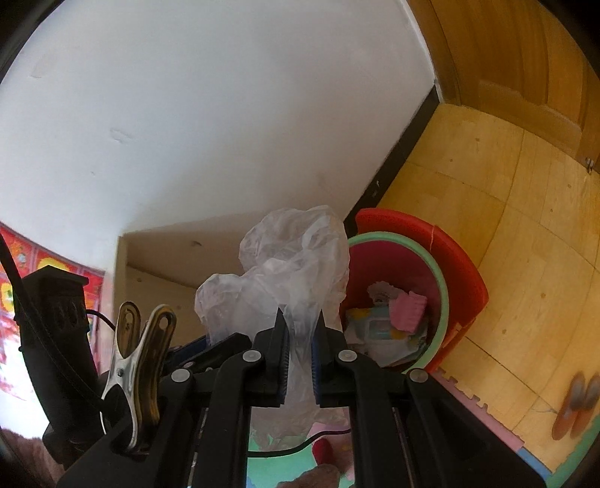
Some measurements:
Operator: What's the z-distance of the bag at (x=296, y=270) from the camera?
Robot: Maybe 12.8 cm.
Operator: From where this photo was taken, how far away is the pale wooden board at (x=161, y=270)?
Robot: Around 52.0 cm.
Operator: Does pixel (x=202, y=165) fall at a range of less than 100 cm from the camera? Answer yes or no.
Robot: Yes
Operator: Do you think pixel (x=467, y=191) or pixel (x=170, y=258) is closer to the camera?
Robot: Pretty sure it's pixel (x=170, y=258).
